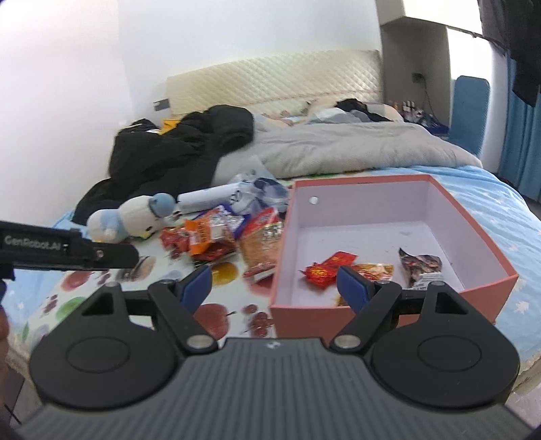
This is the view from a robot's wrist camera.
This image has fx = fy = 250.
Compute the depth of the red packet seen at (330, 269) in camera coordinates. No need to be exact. It's 41 cm away.
